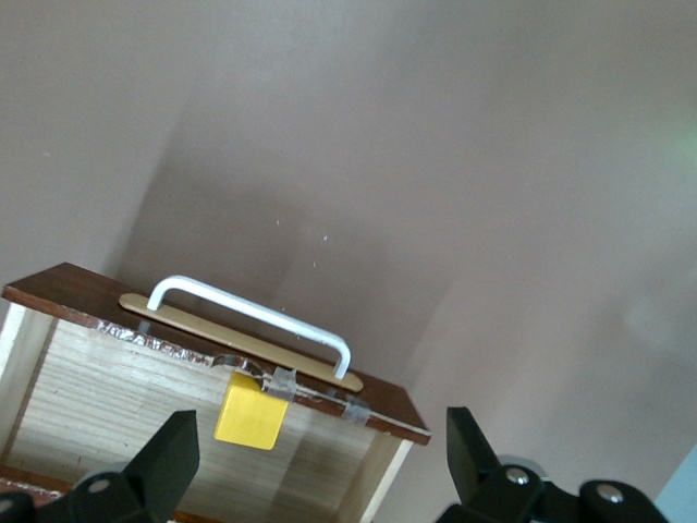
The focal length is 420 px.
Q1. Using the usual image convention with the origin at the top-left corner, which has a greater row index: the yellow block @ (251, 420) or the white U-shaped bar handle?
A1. the yellow block

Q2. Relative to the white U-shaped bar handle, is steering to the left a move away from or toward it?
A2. toward

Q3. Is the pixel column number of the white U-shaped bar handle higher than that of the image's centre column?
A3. no

